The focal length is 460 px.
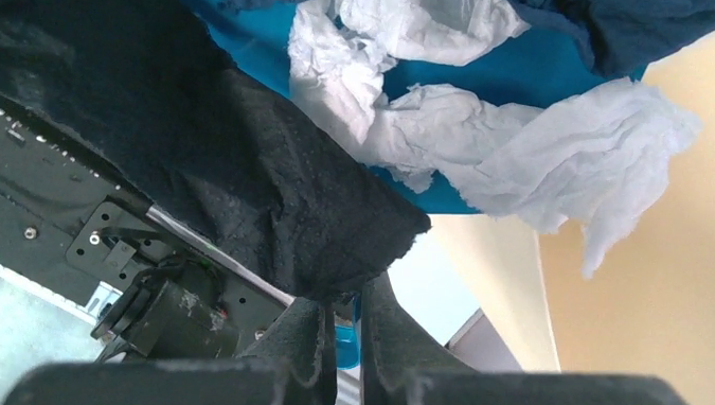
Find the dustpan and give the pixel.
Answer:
(517, 69)

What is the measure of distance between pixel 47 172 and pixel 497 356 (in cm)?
46.8

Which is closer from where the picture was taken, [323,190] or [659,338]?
[323,190]

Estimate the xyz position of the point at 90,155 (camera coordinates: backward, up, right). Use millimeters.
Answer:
(-383, 40, -225)

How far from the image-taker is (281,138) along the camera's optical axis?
8.9cm

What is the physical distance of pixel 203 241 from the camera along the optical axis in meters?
0.418

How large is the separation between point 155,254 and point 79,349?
0.411ft

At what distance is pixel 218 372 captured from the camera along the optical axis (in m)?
0.034

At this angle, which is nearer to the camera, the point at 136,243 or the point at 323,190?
the point at 323,190

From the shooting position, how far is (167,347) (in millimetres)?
284

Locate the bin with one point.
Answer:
(686, 302)

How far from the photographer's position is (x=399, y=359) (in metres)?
0.075

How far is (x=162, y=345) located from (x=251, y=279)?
15.9 centimetres

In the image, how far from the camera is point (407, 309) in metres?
0.480

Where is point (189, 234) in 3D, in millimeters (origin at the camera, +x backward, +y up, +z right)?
(-416, -30, -154)

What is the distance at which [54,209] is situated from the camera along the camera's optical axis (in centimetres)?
38.4

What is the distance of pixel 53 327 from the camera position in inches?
16.33

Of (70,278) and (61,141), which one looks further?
(70,278)

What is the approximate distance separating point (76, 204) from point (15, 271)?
83 millimetres
